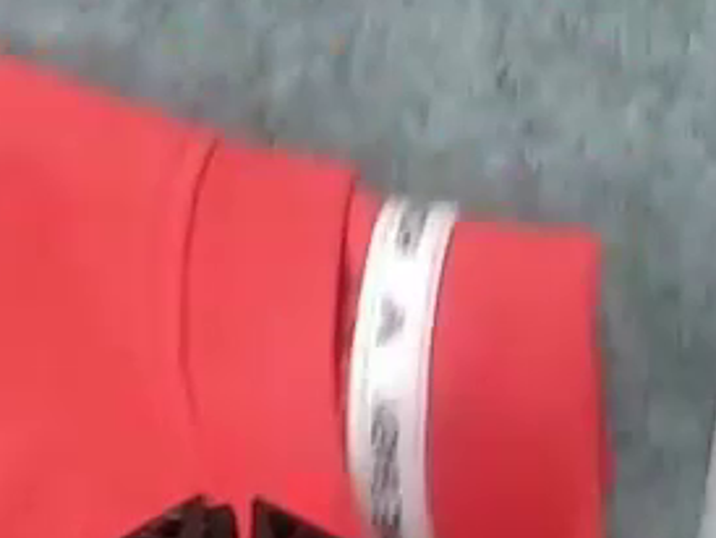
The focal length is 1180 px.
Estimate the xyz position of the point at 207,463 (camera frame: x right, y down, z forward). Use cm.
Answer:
(-2.1, 2.8, 16.7)

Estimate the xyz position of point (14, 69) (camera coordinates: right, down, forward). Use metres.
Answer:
(-0.051, -0.030, 0.179)

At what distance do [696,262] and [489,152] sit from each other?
0.123 ft

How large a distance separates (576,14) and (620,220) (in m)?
0.03

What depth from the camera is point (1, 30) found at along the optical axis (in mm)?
183

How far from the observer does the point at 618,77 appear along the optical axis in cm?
19.2

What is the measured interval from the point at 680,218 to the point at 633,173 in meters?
0.01

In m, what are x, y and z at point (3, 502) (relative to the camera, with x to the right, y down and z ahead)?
(-0.052, 0.034, 0.169)

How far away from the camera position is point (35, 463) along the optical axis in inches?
6.68

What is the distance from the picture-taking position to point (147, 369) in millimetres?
169

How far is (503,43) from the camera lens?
190mm

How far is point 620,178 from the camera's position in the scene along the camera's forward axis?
19.2 cm

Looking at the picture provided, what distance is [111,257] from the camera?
0.17m

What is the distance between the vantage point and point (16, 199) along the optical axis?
6.75 inches

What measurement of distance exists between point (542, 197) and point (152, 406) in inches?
2.74

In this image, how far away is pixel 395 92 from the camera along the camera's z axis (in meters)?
0.19

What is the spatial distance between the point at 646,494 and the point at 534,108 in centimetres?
6.5

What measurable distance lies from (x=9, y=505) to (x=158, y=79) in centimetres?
6.8
